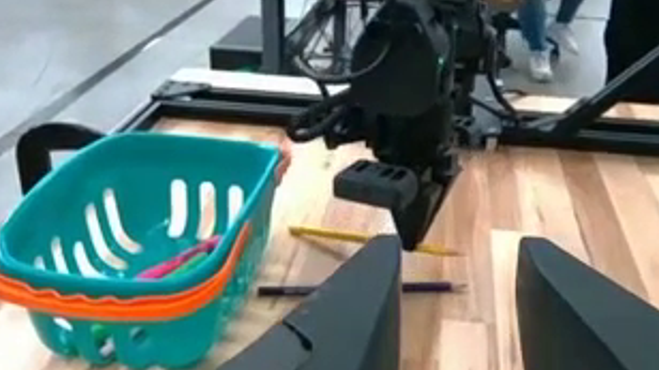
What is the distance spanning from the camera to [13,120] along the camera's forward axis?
121.16 inches

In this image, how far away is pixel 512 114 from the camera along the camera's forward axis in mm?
842

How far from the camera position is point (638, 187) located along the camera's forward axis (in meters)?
0.741

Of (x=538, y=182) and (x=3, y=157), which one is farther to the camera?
(x=3, y=157)

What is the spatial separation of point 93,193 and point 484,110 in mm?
475

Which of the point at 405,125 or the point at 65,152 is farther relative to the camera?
the point at 65,152

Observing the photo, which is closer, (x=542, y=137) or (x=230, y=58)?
(x=542, y=137)

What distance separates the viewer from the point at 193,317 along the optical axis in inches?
18.61

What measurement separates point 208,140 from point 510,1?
1077 millimetres

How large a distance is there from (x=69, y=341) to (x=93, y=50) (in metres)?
3.660

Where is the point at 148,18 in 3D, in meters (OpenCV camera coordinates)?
(-1.116, -1.049, 4.435)

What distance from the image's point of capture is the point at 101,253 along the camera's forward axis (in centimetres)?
60.8

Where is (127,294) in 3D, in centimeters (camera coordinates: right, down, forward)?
(-12.1, 6.5, 43.9)

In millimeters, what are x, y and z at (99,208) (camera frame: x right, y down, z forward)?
(-190, 19, 606)

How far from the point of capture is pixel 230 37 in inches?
97.66

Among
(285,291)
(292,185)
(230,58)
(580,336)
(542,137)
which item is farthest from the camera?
(230,58)

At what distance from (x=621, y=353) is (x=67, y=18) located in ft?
15.536

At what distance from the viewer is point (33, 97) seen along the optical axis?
3.292 metres

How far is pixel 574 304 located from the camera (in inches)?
3.04

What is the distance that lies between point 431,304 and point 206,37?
3.756m

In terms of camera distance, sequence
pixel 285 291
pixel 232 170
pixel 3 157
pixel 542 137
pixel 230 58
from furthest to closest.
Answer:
1. pixel 3 157
2. pixel 230 58
3. pixel 542 137
4. pixel 232 170
5. pixel 285 291

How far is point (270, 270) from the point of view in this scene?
0.613m

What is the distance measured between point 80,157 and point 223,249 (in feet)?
0.613
